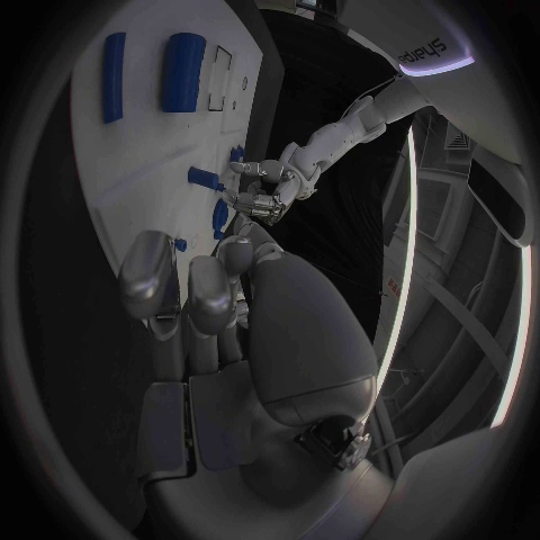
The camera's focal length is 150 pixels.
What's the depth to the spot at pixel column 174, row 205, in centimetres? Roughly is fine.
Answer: Approximately 15 cm.
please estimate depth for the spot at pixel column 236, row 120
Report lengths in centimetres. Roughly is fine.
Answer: Approximately 24 cm.
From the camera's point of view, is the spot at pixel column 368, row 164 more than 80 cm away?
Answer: Yep.
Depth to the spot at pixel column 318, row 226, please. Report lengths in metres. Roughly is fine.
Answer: Approximately 1.05 m.
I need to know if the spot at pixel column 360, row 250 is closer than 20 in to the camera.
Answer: Nope.
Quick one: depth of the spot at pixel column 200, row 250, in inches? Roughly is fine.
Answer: Approximately 12 in.
